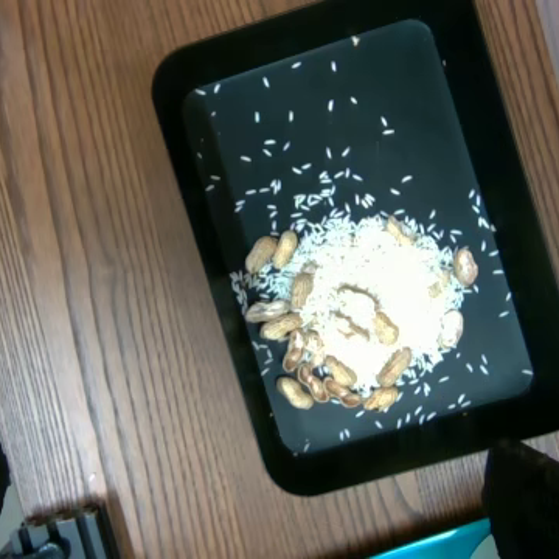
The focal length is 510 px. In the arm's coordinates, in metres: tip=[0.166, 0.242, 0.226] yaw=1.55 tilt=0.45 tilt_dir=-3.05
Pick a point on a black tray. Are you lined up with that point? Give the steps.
Black tray: at (420, 36)
Spot straight below the gripper: (263, 329)
Offset right in the image ≈ 0.096 m
Offset up in the image ≈ 0.186 m
Image right, in the arm's axes = (cos(yaw), sin(yaw)) = (cos(1.55), sin(1.55)) = (0.021, 1.000)
Image up, in the arm's axes = (-sin(yaw), cos(yaw)) = (-1.000, 0.021)
Move = offset right · image right + offset up · image up = 0.096 · (0.021, 1.000) + 0.186 · (-1.000, 0.021) = (-0.184, 0.100) m
Target = tip + move = (0.166, 0.242) + (-0.184, 0.100) = (-0.018, 0.342) m
Length of the move = √((-0.184)² + 0.100²) = 0.209 m
Lined up (within 0.02 m)? 0.209 ≥ 0.02, so no
